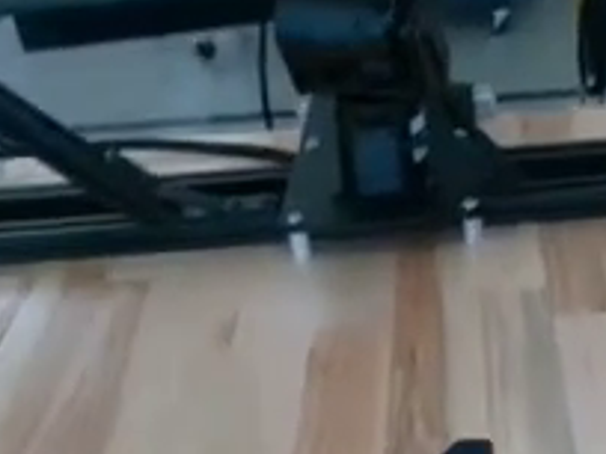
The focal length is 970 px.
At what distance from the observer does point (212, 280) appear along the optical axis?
0.598m

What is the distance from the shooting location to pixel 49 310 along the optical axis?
0.600m

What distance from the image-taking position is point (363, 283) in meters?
0.568

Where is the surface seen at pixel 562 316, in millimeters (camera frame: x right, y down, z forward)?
(141, 48, 508)

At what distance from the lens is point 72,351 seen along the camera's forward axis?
0.557m

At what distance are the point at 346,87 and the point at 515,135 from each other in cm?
18.6

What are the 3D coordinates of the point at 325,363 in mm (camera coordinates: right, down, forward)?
(13, 71, 506)

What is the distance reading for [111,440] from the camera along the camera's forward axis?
0.483 metres

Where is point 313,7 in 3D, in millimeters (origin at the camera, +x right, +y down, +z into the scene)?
(8, -120, 550)

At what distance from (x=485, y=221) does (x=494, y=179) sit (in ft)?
0.102

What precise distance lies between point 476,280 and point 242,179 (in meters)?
0.191

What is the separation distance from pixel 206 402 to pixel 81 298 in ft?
0.468

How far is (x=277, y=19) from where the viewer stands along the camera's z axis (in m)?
0.556

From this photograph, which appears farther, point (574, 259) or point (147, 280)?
point (147, 280)

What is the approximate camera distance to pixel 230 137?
0.778 metres

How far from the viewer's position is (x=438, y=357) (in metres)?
0.495

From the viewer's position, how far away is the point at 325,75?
57.7 cm

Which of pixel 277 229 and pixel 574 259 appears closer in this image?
pixel 574 259

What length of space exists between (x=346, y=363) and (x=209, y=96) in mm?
2572

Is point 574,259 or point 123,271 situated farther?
point 123,271

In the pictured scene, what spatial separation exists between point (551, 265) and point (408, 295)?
3.42 inches
